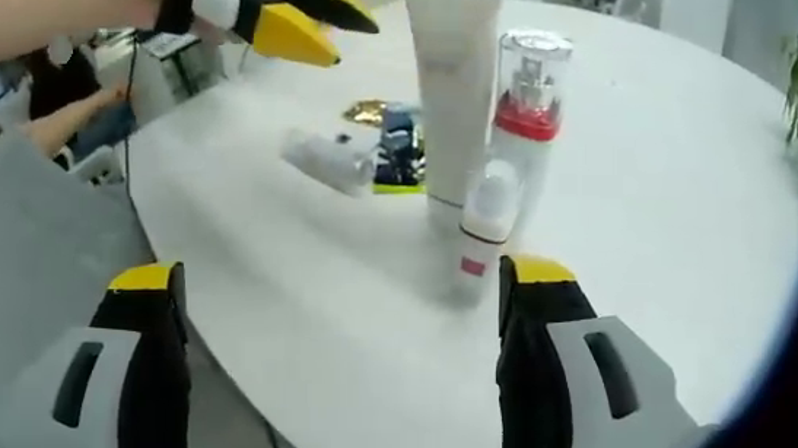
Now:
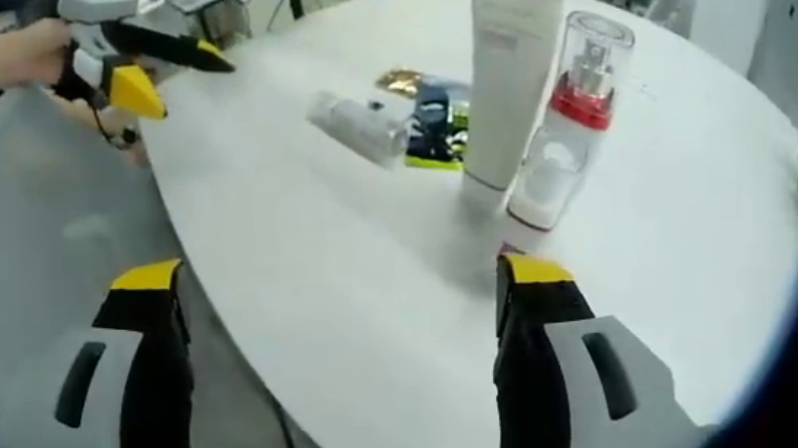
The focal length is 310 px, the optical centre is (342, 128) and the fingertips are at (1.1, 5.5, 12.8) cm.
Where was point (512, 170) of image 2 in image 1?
[467, 188]
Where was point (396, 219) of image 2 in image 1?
[366, 244]
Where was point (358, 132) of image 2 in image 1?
[326, 165]
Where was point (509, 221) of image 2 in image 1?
[466, 237]
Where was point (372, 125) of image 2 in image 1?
[339, 158]
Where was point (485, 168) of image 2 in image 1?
[443, 189]
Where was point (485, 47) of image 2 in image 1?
[428, 76]
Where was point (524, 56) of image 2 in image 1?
[466, 79]
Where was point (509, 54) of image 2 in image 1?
[452, 80]
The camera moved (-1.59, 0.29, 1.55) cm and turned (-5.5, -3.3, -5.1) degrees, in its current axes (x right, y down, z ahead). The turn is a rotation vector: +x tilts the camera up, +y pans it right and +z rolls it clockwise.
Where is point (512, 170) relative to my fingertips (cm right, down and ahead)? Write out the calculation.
In image 1: (467, 188)
Lens distortion: too large to triangulate
Depth by eye: about 19.4 cm
Right of the camera: about 12.1 cm
Down from the camera: about 3.0 cm
From the fingertips = (right, down, depth) - fingertips = (12.1, 3.0, 19.4) - (1.1, 5.5, 12.8) = (11.0, -2.5, 6.6) cm
Between the fingers? no
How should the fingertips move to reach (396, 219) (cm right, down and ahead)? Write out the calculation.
In image 1: (366, 244)
Lens distortion: small
Corrected for the turn = (366, 244) rotated by (5.5, 3.3, 5.1) degrees = (374, 214)
Parallax in x = 374 - 396 = -22 px
Pixels from centre = 374 - 342 = 32 px
Depth = (focal length * move right - pixels from centre * move ahead) / parallax = (310 * (-1.59) - 32 * 1.55) / (-22) = (-492.9 - 49.6) / (-22) = -542.5 / (-22) = 24.7 cm
Right of the camera: about 4.5 cm
Down from the camera: about 7.6 cm
From the fingertips = (right, down, depth) - fingertips = (4.5, 7.6, 24.7) - (1.1, 5.5, 12.8) = (3.4, 2.1, 11.9) cm
Between the fingers? no
